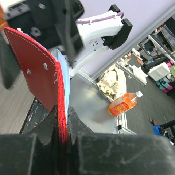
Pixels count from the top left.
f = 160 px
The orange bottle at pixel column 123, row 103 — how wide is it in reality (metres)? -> Approximately 0.082 m.
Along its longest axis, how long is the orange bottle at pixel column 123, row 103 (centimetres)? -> About 20.2 cm, I think.
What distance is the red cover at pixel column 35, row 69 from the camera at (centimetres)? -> About 17.4 cm.
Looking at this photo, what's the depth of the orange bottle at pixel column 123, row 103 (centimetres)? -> It's 85.5 cm away.
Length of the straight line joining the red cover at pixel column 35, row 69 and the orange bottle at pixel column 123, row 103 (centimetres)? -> I get 77.3 cm.
